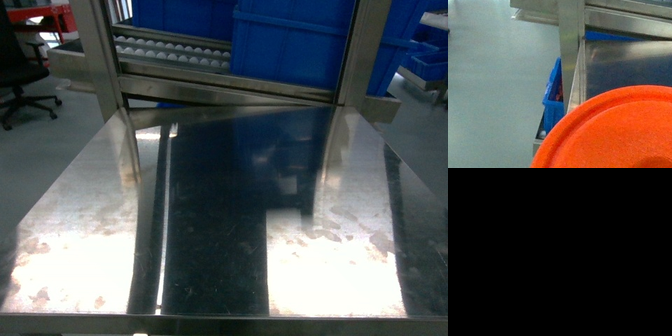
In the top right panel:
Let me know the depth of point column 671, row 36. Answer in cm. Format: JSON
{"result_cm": 71.8}
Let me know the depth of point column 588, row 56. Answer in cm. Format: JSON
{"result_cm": 64.3}
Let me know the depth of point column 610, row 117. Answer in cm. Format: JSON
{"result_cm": 7.0}
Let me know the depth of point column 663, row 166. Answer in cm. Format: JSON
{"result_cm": 6.7}
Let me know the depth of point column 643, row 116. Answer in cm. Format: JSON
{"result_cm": 6.9}
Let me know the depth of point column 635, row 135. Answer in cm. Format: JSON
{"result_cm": 6.9}
